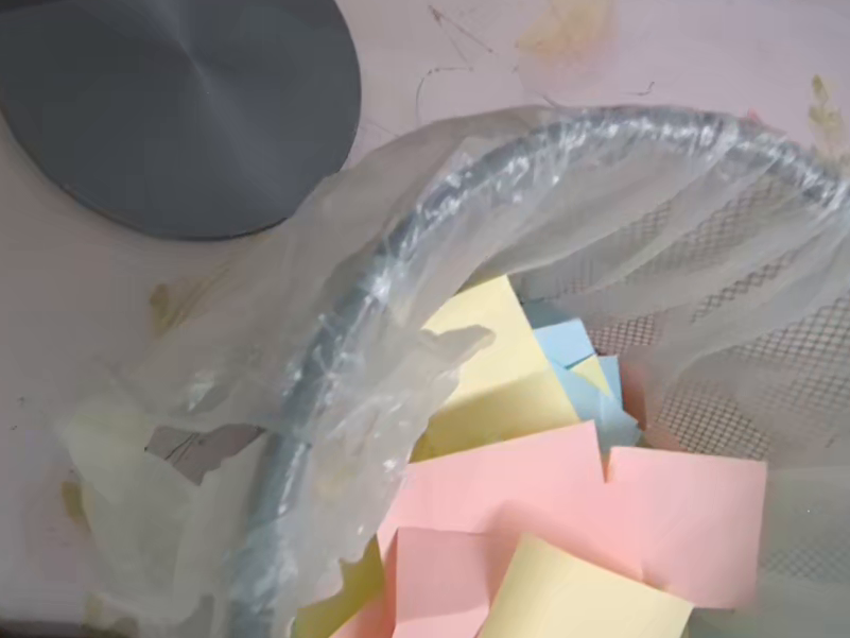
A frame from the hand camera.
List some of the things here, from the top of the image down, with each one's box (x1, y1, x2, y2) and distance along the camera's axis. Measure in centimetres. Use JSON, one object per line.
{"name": "yellow sticky note", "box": [415, 277, 577, 459], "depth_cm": 23.6}
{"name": "blue sticky note", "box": [534, 320, 596, 368], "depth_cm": 26.2}
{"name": "blue sticky note", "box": [552, 364, 641, 451], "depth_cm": 27.1}
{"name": "pink sticky note", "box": [380, 423, 767, 608], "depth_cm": 25.0}

